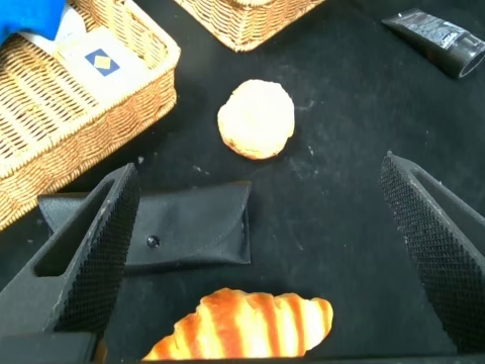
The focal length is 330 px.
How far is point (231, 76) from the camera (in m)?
0.380
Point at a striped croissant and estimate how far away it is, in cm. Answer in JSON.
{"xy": [256, 325], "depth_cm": 23.0}
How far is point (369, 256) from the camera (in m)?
0.313
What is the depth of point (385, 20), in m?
0.467
